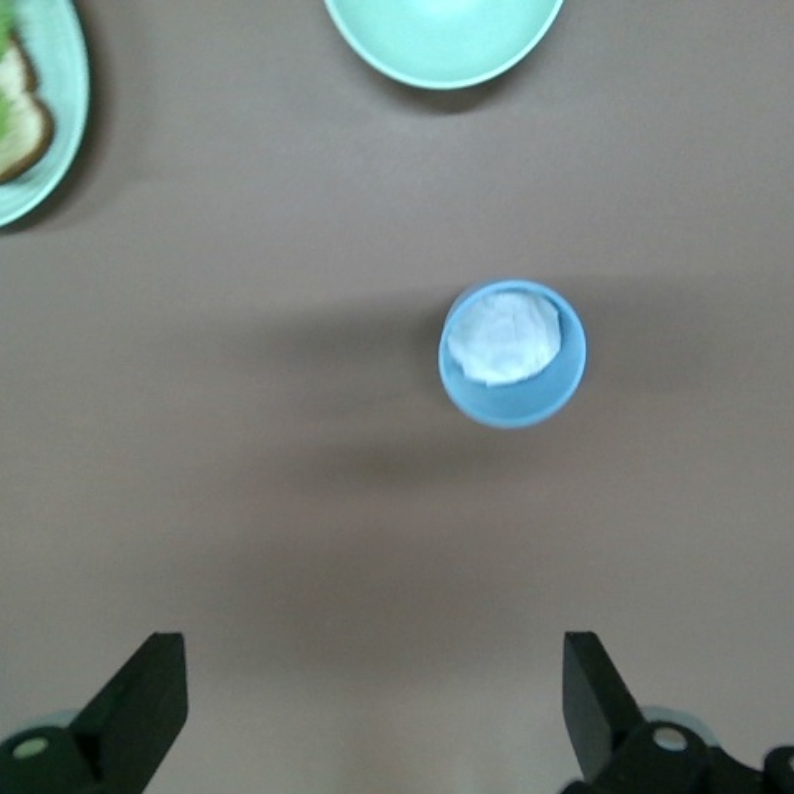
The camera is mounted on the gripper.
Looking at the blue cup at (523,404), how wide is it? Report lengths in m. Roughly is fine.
0.09 metres.
